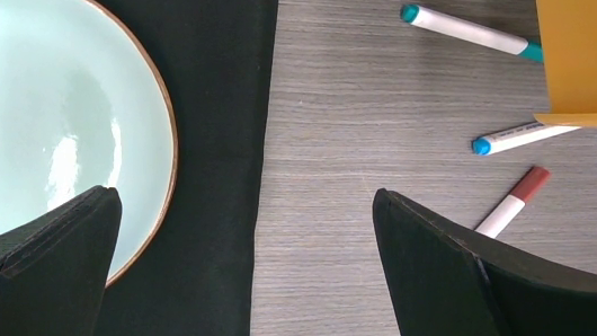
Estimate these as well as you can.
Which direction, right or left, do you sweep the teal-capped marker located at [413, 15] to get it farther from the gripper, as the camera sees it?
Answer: right
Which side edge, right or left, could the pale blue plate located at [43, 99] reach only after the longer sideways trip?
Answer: right
